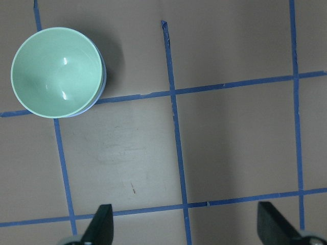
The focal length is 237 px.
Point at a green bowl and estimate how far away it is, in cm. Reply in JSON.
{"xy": [56, 71], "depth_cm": 44.7}
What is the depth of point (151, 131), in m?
0.47
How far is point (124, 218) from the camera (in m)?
0.50
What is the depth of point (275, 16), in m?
0.44
